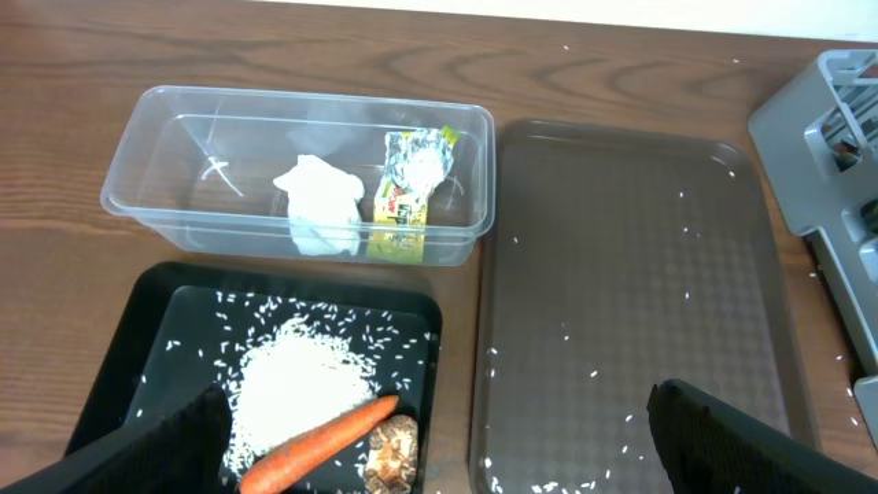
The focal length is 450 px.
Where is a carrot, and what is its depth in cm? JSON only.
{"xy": [299, 454], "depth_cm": 34.9}
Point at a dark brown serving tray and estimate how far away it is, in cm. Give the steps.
Position in the image: (635, 301)
Opposite edges: (482, 306), (787, 311)
Apparent size = sqrt((787 - 482)**2 + (311 - 306)**2) = 305 px
Actual size ~ 30.5 cm
Distance = focal length * actual size / apparent size = 450 * 30.5 / 305 = 45.0 cm
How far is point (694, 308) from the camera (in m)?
0.436
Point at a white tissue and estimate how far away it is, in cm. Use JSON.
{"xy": [324, 191], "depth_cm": 45.1}
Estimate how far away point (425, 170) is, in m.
0.407
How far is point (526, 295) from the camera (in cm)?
43.4
